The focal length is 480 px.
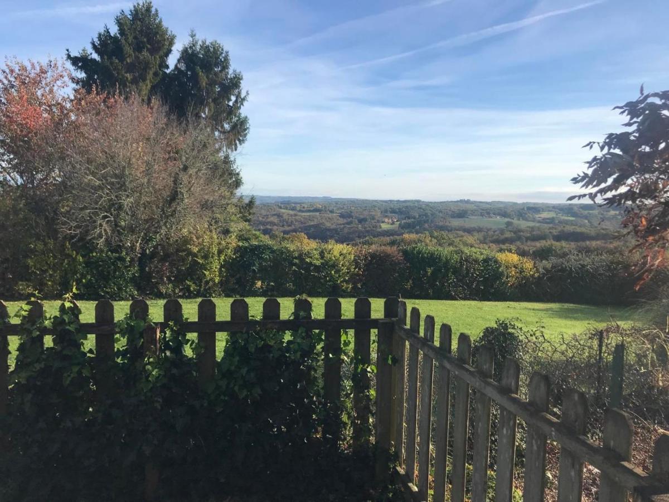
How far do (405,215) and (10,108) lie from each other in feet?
111

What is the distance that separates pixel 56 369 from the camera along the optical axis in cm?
312

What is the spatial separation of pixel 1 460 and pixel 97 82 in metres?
22.0

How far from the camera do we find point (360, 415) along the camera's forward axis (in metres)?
3.48

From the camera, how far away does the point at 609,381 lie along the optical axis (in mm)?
4578

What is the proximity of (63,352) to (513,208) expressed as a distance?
48.5 meters

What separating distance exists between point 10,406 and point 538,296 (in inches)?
678

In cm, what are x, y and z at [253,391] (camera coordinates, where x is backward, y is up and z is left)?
(-318, -93, 54)

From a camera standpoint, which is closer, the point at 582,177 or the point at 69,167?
the point at 582,177

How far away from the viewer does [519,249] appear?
74.6 ft

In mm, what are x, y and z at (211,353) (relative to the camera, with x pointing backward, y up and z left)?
(-3332, -719, 859)

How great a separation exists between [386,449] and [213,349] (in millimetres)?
1429

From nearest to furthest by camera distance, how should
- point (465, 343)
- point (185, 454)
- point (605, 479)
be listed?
point (605, 479), point (465, 343), point (185, 454)

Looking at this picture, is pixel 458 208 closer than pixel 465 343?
No

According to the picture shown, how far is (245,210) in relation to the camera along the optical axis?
78.8 feet

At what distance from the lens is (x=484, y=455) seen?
7.52 feet

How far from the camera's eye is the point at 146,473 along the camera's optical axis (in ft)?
10.7

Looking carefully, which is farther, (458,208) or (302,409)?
(458,208)

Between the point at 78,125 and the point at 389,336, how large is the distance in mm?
15759

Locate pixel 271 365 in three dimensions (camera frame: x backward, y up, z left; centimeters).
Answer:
(-325, -78, 43)

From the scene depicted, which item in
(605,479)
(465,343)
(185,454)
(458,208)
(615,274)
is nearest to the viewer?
(605,479)

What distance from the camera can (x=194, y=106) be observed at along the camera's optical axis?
23016mm

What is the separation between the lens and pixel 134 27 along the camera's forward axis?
21484mm
